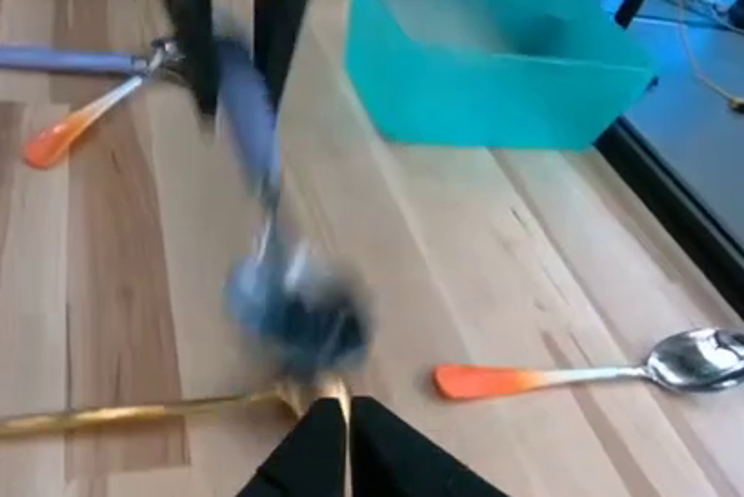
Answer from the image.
Prompt: Would the left arm have the shorter reach to the silver-bowled spoon at (703, 359), if arms stood at the photo's left and right edges?
Response: no

Prompt: Which side of centre would the gold spoon at (184, 408) appear on in a copy of this photo wrongly mirrored left-to-right twice, left or right?
Response: left

Prompt: If a laser dot intended for the silver-bowled spoon at (703, 359) fell on the gold spoon at (184, 408), would the dot be off to the left or right of where it should be?
Response: left

